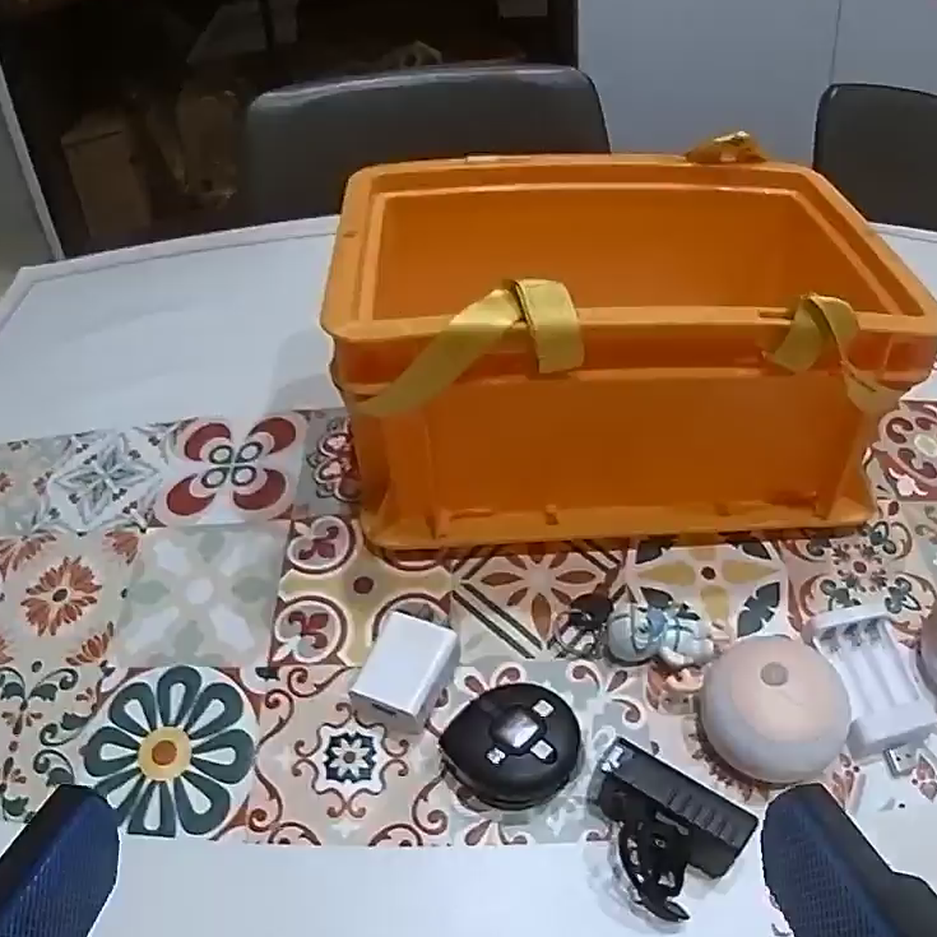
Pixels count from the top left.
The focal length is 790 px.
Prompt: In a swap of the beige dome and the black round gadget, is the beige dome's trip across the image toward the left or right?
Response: left

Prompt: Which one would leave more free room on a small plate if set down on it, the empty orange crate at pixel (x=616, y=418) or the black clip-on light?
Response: the black clip-on light

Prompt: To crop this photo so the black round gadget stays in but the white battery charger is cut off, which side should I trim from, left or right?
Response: right

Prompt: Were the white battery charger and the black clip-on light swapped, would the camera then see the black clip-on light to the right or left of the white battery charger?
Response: right

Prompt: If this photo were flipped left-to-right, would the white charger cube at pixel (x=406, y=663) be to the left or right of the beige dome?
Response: right

